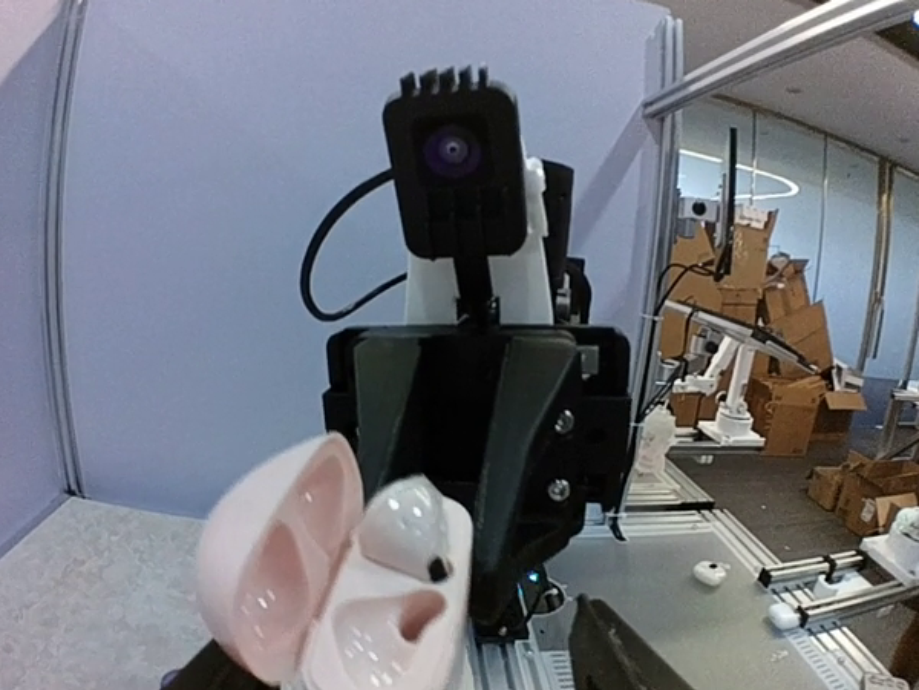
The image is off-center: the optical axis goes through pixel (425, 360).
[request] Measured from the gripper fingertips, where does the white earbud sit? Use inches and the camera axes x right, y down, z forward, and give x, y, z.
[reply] (-0.1, -1.0, -0.7)
